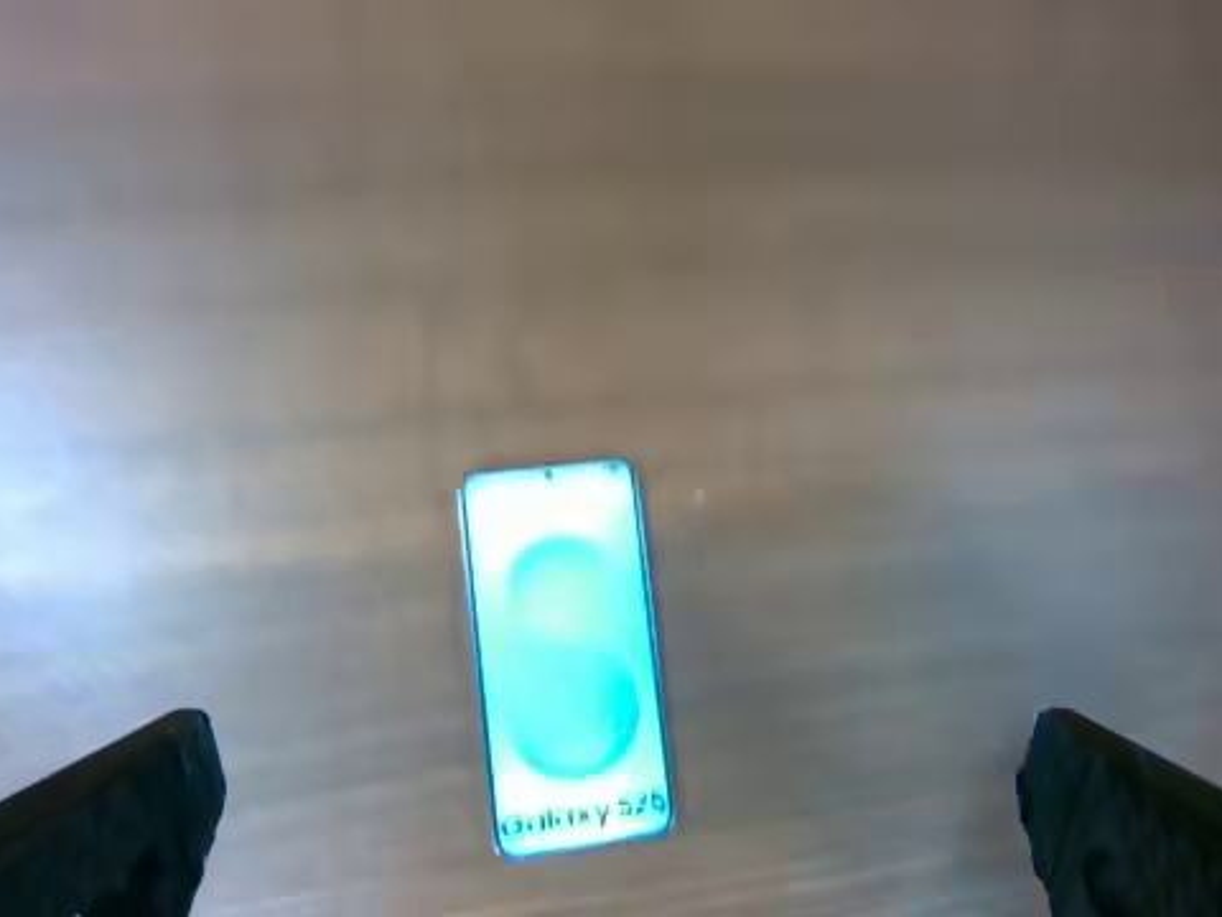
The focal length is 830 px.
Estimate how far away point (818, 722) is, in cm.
35.0
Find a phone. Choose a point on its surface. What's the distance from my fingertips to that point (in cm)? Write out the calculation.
Where the fingertips would meet: pixel (619, 752), depth ≈ 9.5 cm
Phone: pixel (556, 546), depth ≈ 33.9 cm
Ahead = object depth - fingertip depth = 33.9 - 9.5 = 24.4 cm
Right of the fingertips ≈ -2.8 cm
Down from the fingertips ≈ 0.1 cm
Total distance = √(ahead² + right² + down²) = √(24.4² + (-2.8)² + 0.1²) = 24.6 cm
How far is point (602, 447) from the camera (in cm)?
35.0
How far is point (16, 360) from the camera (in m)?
0.311
